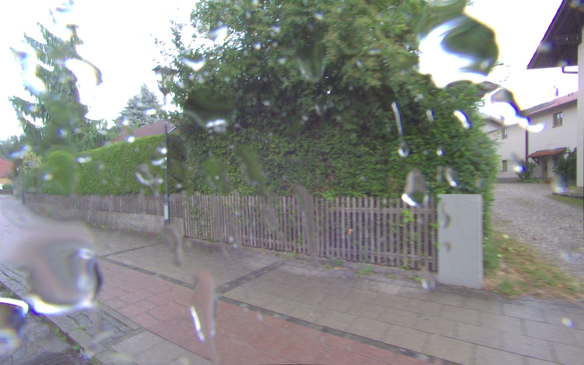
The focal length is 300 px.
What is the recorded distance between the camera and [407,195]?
464 centimetres

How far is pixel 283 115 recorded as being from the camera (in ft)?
17.3

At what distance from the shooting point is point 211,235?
6685 mm

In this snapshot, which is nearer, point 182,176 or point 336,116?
point 336,116

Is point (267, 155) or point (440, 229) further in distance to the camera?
point (267, 155)

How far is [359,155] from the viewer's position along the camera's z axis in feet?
15.6

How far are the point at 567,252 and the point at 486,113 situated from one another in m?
3.12

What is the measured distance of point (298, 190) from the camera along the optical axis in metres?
5.33

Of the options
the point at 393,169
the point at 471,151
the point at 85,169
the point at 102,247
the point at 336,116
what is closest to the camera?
the point at 471,151

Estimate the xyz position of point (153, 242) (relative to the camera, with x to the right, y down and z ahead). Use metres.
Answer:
(-3.23, 1.22, 6.95)

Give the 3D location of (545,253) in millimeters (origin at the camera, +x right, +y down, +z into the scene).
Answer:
(4311, 1077, 5083)

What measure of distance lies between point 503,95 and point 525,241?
366cm

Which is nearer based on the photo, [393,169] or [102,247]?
[393,169]

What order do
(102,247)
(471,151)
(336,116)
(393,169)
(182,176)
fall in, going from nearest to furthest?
(471,151) → (393,169) → (336,116) → (102,247) → (182,176)

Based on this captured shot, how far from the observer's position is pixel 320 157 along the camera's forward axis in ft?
16.6

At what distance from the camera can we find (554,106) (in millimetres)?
27793

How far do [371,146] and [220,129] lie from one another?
3.39 meters

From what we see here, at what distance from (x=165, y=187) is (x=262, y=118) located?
3.77 metres

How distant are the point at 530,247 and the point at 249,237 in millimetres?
5193

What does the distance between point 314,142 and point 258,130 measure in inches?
51.7

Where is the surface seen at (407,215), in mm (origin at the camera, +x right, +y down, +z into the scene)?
(1622, 376, 4217)

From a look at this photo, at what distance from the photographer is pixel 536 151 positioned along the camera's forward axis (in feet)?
103

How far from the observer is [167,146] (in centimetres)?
750
